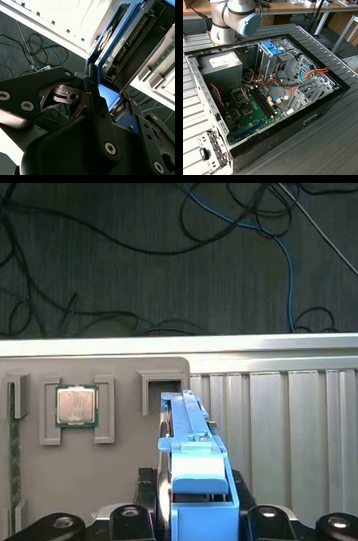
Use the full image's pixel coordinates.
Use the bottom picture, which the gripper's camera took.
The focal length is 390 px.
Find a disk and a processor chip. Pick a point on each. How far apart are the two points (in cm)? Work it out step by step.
Disk: pixel (201, 490), depth ≈ 12.1 cm
Processor chip: pixel (76, 406), depth ≈ 34.2 cm
Difference across the image ≈ 9.2 cm
Depth difference = 34.2 - 12.1 = 22.1 cm
Distance = √(difference across the image² + depth difference²) = √(9.2² + 22.1²) = 23.9 cm
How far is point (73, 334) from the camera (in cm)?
117.0
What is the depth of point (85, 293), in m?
1.179
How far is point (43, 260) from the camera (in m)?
1.169
